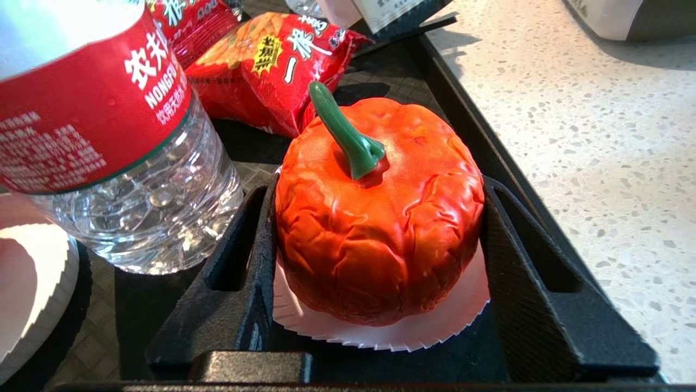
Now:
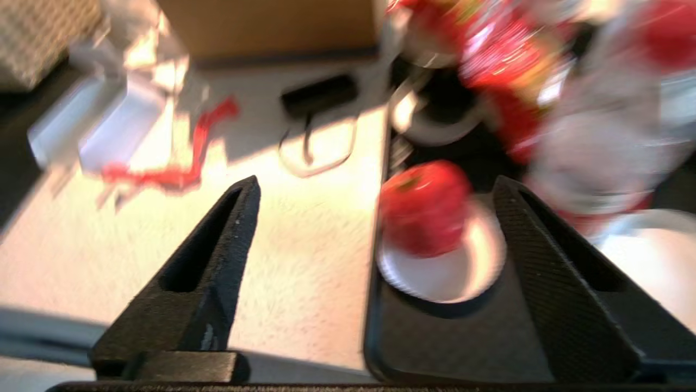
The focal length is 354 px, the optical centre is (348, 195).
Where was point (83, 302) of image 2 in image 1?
out of view
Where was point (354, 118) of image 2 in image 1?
out of view
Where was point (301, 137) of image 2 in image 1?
out of view
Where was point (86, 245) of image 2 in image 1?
out of view
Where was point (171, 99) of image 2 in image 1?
out of view
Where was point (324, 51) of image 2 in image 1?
out of view
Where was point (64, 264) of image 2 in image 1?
out of view
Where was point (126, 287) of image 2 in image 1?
out of view
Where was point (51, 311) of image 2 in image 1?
out of view
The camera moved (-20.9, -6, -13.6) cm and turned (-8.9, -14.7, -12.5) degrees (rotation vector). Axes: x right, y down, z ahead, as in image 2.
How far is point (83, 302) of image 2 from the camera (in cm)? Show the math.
In image 1: out of view, so can't triangulate
Estimated depth ≈ 36.1 cm
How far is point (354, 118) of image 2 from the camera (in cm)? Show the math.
In image 1: out of view, so can't triangulate
Estimated depth ≈ 44.0 cm
